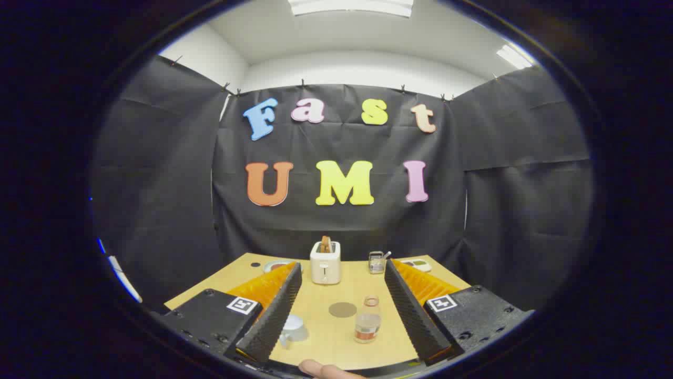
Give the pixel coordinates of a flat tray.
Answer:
(417, 264)

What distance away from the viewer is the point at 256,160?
1.00 m

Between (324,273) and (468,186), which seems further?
(468,186)

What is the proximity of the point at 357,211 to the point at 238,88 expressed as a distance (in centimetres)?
157.9

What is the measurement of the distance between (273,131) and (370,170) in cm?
70.4

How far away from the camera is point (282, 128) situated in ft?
3.33

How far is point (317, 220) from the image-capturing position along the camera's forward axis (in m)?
0.99

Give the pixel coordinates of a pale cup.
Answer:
(293,329)

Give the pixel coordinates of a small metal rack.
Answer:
(376, 262)

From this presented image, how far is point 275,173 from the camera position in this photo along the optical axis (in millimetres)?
998

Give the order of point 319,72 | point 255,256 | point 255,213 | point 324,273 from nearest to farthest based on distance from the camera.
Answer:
point 324,273 → point 255,256 → point 255,213 → point 319,72

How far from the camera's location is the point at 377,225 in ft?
3.32

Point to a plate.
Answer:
(277, 266)

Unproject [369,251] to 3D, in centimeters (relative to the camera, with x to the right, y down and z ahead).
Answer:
(17.7, 38.8, 100.0)

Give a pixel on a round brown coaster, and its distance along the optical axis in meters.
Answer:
(342, 309), 0.434 meters

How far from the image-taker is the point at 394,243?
3.346 ft

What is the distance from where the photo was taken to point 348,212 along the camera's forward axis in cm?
100.5

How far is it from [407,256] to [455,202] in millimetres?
561

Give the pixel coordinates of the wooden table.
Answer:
(326, 337)

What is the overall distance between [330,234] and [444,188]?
0.85 m

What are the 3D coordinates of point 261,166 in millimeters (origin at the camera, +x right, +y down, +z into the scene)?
(-504, -219, 996)

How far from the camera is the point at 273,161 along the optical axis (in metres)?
1.00
